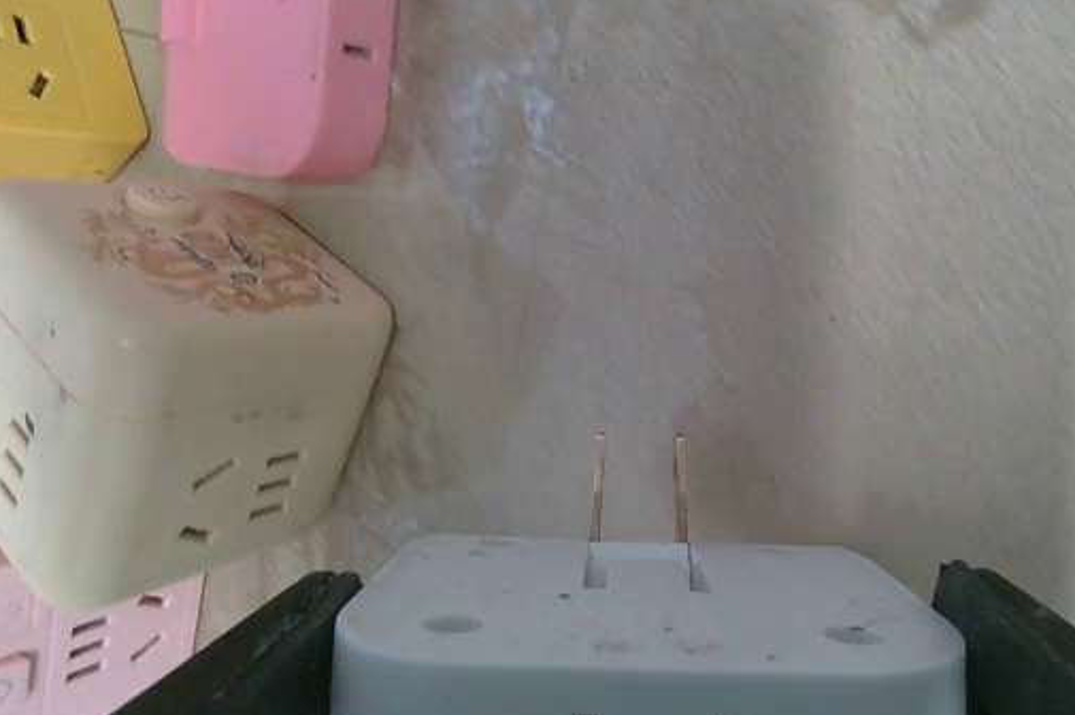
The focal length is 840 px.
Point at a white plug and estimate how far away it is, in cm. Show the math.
Pixel: (526, 684)
Endpoints: (335, 684), (963, 684)
Apparent size = 963 - 335 = 628 px
Actual size: about 5.8 cm
Depth = focal length * actual size / apparent size = 840 * 5.8 / 628 = 7.8 cm
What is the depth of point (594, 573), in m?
0.10
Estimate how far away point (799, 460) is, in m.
0.13
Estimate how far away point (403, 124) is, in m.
0.16
